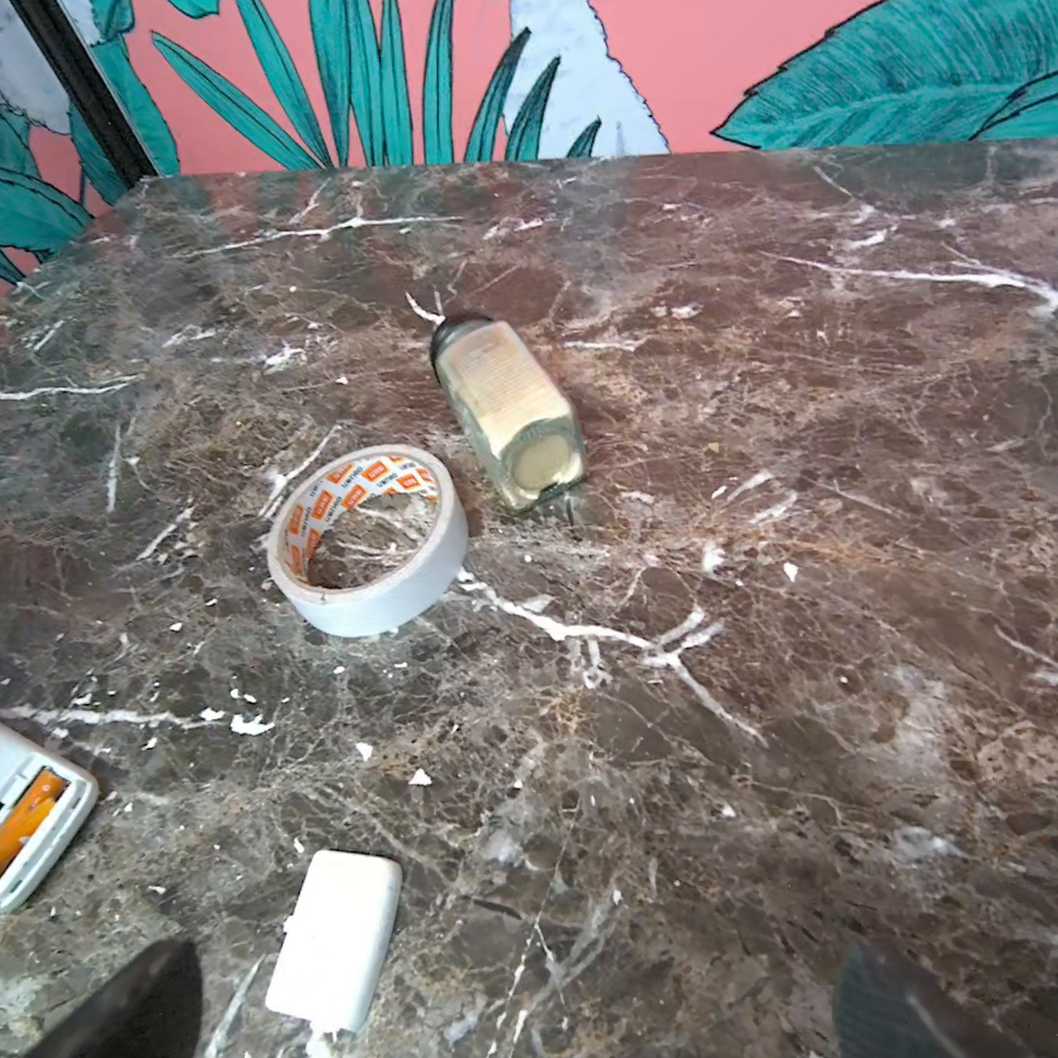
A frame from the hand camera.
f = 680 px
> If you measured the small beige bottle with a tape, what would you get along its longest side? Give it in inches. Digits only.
4.0
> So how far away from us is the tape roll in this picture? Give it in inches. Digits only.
11.4
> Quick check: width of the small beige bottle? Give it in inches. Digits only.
1.7
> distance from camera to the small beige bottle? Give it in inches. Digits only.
11.8
